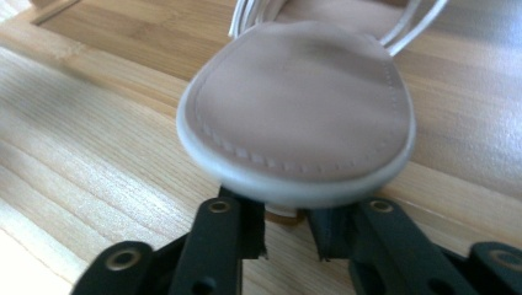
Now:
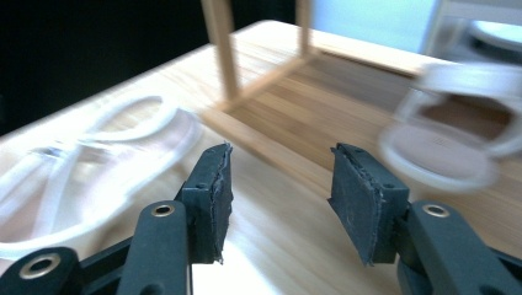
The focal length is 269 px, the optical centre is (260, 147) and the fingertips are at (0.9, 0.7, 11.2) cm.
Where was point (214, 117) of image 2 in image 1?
[14, 32]
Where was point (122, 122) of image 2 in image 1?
out of view
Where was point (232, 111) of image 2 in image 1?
[42, 20]
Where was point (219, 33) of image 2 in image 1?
out of view
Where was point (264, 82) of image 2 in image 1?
out of view
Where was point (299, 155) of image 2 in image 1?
[136, 63]
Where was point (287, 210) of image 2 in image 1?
[114, 142]
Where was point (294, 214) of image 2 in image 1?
[125, 145]
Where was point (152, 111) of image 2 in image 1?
out of view
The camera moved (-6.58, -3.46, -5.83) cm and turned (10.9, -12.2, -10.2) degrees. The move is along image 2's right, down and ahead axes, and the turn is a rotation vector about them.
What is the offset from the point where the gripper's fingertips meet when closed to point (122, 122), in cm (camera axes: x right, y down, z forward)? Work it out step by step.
In image 1: out of view, so can't triangulate
Depth: about 31.3 cm
Right of the camera = (x - centre x) * depth / focal length = (122 - 260) * 31.3 / 269 = -16.1 cm
Down from the camera = (y - centre y) * depth / focal length = (122 - 147) * 31.3 / 269 = -2.9 cm
Offset = (right, down, depth) - fingertips = (-16.1, -2.9, 31.3) - (0.9, 0.7, 11.2) = (-17.0, -3.6, 20.1) cm
Between the fingers? no
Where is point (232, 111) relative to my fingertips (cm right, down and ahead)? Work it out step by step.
In image 1: (42, 20)
Lens distortion: small
Corrected for the turn = (42, 20) rotated by (-10.9, 12.2, 10.2) degrees = (151, 64)
Disparity in x = 151 - 232 = -81 px
Pixels from centre = 151 - 260 = -109 px
Depth = (focal length * move right - pixels from centre * move ahead) / disparity = (269 * (-6.58) - (-109) * (-5.83)) / (-81) = (-1770.02 - 635.47) / (-81) = -2405.49 / (-81) = 29.7 cm
Right of the camera = (x - centre x) * depth / focal length = (232 - 260) * 29.7 / 269 = -3.1 cm
Down from the camera = (y - centre y) * depth / focal length = (111 - 147) * 29.7 / 269 = -4.0 cm
Offset = (right, down, depth) - fingertips = (-3.1, -4.0, 29.7) - (0.9, 0.7, 11.2) = (-4.0, -4.7, 18.5) cm
Between the fingers? no
